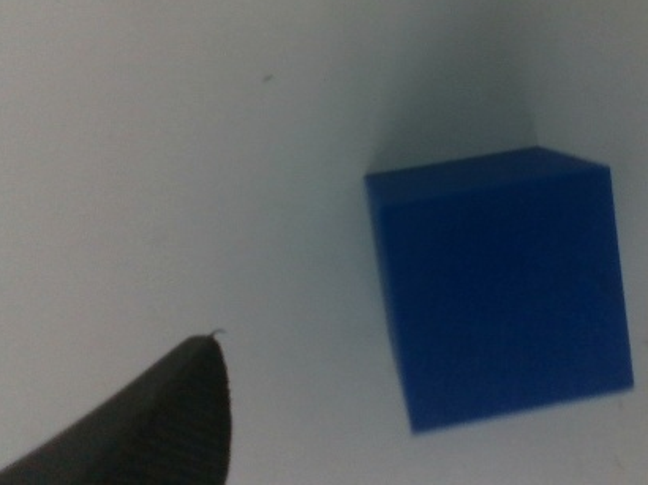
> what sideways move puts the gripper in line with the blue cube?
right 1.2cm
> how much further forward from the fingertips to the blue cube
3.1cm
